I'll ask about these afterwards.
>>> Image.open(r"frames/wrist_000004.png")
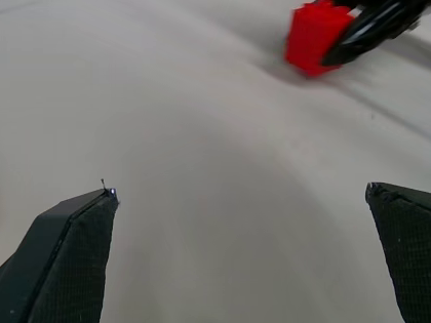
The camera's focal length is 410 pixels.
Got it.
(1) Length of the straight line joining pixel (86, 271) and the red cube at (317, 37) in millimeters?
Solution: As the crow flies, pixel (86, 271) to the red cube at (317, 37) is 247 mm.
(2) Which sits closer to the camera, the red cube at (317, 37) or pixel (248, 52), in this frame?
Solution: When the red cube at (317, 37) and pixel (248, 52) are compared by distance to the camera, the closer is the red cube at (317, 37).
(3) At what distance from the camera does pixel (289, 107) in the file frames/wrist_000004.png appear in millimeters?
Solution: From the lens, pixel (289, 107) in the file frames/wrist_000004.png is about 276 mm away.
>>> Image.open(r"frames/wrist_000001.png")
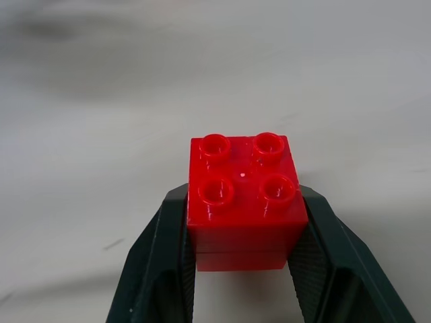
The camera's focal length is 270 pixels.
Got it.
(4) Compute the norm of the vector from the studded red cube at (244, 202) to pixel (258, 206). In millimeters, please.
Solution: The straight-line distance between the studded red cube at (244, 202) and pixel (258, 206) is 4 mm.
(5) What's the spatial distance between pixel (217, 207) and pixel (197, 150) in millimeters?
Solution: The actual distance between pixel (217, 207) and pixel (197, 150) is close to 23 mm.
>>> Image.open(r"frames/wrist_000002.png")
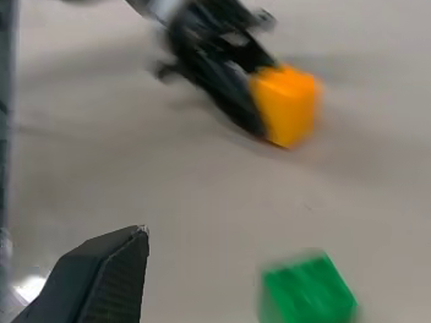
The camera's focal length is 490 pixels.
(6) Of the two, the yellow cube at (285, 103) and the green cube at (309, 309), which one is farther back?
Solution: Between the green cube at (309, 309) and the yellow cube at (285, 103), the one that lies farther from the camera is the yellow cube.
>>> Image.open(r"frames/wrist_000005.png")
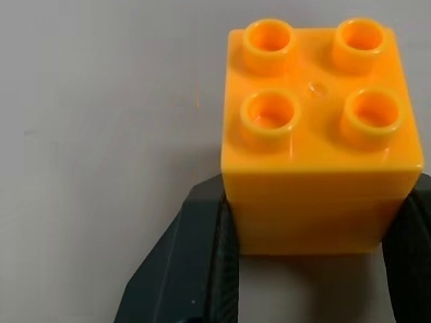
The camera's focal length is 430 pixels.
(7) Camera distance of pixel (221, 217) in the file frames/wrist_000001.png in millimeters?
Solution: The estimated depth of pixel (221, 217) in the file frames/wrist_000001.png from the camera is 67 mm.
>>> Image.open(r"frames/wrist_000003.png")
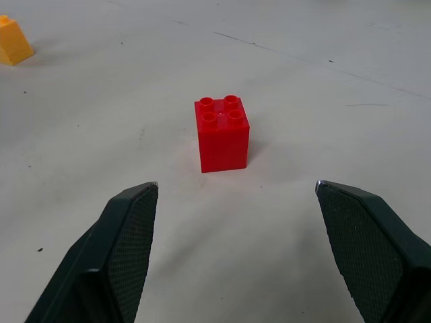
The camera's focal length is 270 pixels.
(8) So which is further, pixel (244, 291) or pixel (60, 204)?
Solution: Comparing how far pixel (244, 291) and pixel (60, 204) are from the camera, the farther is pixel (60, 204).
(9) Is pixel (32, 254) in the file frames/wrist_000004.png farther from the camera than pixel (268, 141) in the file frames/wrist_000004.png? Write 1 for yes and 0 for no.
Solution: 0
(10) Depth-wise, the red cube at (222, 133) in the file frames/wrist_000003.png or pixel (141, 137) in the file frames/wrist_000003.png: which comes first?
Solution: Between the red cube at (222, 133) in the file frames/wrist_000003.png and pixel (141, 137) in the file frames/wrist_000003.png, the lens is nearest to the red cube at (222, 133) in the file frames/wrist_000003.png.
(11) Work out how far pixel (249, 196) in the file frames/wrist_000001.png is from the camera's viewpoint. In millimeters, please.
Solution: The range from the camera to pixel (249, 196) in the file frames/wrist_000001.png is 71 mm.
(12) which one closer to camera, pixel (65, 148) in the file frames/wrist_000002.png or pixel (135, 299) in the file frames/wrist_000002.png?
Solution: Weighing pixel (65, 148) in the file frames/wrist_000002.png against pixel (135, 299) in the file frames/wrist_000002.png for camera distance, the nearer is pixel (135, 299) in the file frames/wrist_000002.png.
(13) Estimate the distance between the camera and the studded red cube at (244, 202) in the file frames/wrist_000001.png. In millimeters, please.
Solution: The studded red cube at (244, 202) in the file frames/wrist_000001.png is at a depth of 69 mm.
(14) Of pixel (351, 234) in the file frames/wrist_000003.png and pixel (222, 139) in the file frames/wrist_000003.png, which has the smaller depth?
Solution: The nearer to the camera, of pixel (351, 234) in the file frames/wrist_000003.png and pixel (222, 139) in the file frames/wrist_000003.png, is pixel (351, 234) in the file frames/wrist_000003.png.
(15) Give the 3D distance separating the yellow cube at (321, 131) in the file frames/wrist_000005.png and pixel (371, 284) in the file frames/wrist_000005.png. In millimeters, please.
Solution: Measured point to point, the yellow cube at (321, 131) in the file frames/wrist_000005.png and pixel (371, 284) in the file frames/wrist_000005.png are 37 mm apart.
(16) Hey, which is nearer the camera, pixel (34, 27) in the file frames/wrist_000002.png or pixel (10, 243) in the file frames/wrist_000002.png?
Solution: Of the two, pixel (34, 27) in the file frames/wrist_000002.png and pixel (10, 243) in the file frames/wrist_000002.png, the one nearest the camera is pixel (10, 243) in the file frames/wrist_000002.png.
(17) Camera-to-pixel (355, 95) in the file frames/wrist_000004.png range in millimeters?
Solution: Pixel (355, 95) in the file frames/wrist_000004.png appears at a camera distance of 298 mm.
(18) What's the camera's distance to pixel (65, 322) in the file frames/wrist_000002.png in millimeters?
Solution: The scene depth at pixel (65, 322) in the file frames/wrist_000002.png is 64 mm.
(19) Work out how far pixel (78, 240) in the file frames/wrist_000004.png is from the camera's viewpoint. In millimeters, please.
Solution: The depth of pixel (78, 240) in the file frames/wrist_000004.png is 73 mm.
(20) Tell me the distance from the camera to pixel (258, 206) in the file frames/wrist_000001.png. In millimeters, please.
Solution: Pixel (258, 206) in the file frames/wrist_000001.png lies at roughly 69 mm from the camera.
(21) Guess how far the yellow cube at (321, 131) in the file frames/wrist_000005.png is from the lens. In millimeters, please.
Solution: The z-distance from the camera to the yellow cube at (321, 131) in the file frames/wrist_000005.png is 72 mm.
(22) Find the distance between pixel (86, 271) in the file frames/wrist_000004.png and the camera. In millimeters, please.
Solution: Pixel (86, 271) in the file frames/wrist_000004.png is at a depth of 77 mm.
